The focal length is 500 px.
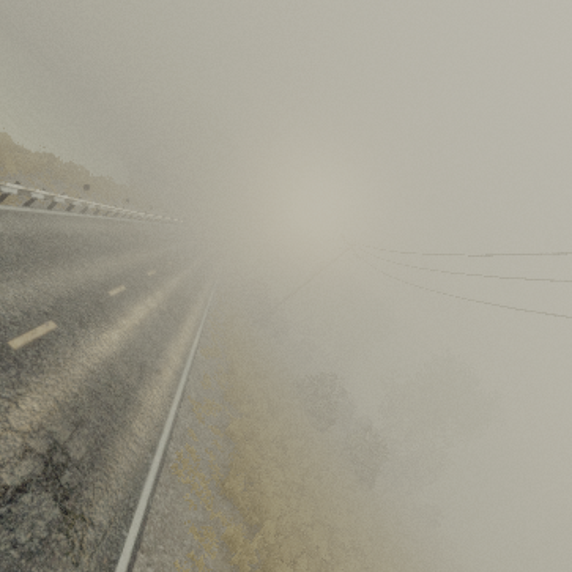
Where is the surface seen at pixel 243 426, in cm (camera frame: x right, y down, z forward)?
(-150, 501, 1765)

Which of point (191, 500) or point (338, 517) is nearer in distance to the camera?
point (191, 500)

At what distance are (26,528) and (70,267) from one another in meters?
10.1

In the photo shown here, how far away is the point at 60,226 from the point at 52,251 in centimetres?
320

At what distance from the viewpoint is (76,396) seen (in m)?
9.72

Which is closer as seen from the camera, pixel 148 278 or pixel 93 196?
pixel 148 278

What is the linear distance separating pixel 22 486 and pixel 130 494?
2503mm

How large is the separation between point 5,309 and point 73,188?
17.3 metres

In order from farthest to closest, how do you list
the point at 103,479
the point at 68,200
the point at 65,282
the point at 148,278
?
the point at 148,278
the point at 68,200
the point at 65,282
the point at 103,479

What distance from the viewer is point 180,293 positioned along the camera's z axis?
27.3m

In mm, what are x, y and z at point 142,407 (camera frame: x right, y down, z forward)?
(-3451, 2955, 12097)

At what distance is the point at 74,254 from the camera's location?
1654 cm

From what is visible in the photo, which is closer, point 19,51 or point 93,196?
point 93,196

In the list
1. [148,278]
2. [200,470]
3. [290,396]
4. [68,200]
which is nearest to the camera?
[200,470]

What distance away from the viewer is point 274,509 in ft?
46.0

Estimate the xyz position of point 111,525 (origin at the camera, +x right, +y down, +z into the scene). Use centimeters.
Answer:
(-273, 376, 778)

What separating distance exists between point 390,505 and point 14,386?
32.7 meters
